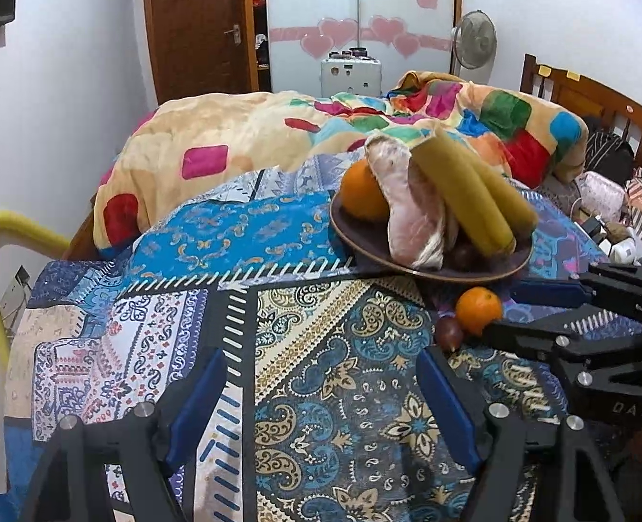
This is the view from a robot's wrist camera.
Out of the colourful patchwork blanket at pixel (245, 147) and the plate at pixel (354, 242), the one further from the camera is the colourful patchwork blanket.
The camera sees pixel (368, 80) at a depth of 1.490 m.
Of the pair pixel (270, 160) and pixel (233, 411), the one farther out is pixel (270, 160).
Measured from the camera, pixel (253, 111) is 0.730 m away.
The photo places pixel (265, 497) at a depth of 0.106 m.
